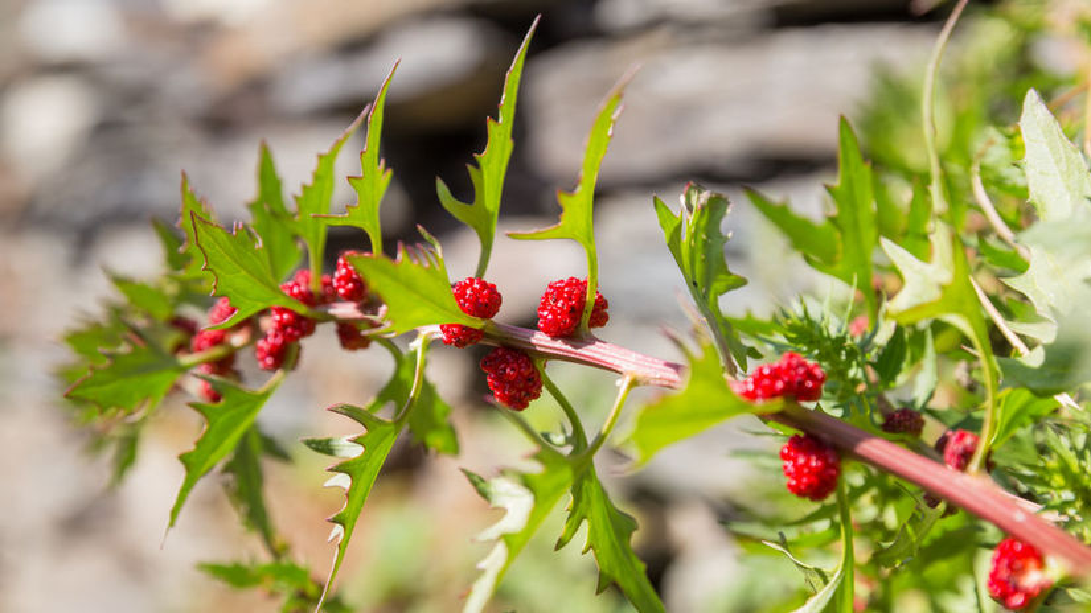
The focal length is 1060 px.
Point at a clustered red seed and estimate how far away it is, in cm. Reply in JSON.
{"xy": [783, 381], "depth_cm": 16.1}
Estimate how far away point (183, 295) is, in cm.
26.2
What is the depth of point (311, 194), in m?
0.227
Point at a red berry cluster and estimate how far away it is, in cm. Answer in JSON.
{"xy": [210, 342], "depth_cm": 23.9}
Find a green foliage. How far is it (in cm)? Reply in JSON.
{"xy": [491, 165], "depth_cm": 19.3}
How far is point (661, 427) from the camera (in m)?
0.141
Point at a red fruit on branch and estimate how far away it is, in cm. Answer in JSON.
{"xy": [569, 308], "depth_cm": 18.4}
